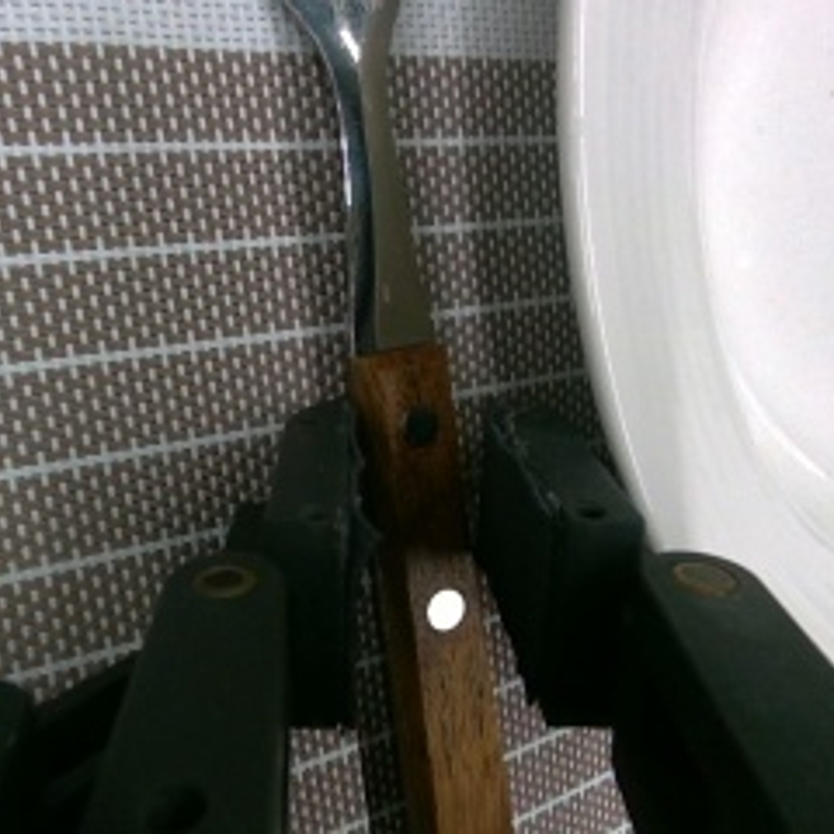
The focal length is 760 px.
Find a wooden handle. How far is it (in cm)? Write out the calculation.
Position in the image: (450, 734)
Edge pixels: (381, 599), (477, 585)
Apparent span = √((477 - 381)² + (599 - 585)²) = 97 px
Real span ≈ 1.2 cm
Depth = focal length × real span / apparent span = 760 × 1.2 / 97 = 9.4 cm
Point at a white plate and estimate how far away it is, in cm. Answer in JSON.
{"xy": [828, 161], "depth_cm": 13.9}
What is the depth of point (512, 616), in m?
0.081
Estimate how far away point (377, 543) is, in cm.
9.1
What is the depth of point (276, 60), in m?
0.100
